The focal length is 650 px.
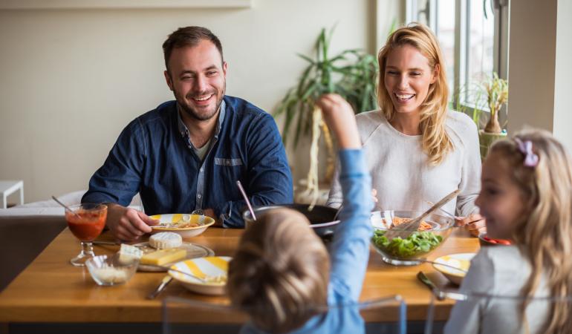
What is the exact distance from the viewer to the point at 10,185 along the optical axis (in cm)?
461

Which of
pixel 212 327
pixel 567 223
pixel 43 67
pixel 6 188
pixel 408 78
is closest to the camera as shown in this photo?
pixel 212 327

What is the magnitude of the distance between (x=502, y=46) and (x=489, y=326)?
2.62 meters

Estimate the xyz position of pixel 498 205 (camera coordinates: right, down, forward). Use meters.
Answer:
(0.43, 0.08, 1.32)

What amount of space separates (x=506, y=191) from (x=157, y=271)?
0.85 metres

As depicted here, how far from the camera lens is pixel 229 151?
2.47 meters

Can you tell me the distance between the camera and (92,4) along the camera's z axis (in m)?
5.09

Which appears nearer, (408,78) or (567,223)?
(567,223)

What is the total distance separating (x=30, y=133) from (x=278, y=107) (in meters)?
2.11

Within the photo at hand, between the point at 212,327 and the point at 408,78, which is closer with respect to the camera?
the point at 212,327

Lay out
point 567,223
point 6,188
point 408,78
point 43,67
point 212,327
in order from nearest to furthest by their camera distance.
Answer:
point 212,327
point 567,223
point 408,78
point 6,188
point 43,67

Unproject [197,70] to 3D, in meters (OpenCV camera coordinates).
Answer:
(-0.33, -0.36, 2.42)

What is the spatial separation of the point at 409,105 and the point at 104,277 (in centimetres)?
135

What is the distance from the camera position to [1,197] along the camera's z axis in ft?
14.3

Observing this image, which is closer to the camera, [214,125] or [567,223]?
[567,223]

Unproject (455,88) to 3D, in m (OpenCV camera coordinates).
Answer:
(1.14, -0.53, 4.38)

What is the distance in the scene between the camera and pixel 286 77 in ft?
17.8

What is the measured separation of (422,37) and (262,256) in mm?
1616

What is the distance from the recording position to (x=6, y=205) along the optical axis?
4570mm

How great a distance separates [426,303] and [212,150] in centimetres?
125

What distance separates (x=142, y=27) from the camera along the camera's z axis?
17.5 feet

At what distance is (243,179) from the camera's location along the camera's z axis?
8.16 ft

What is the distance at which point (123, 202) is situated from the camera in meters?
2.37
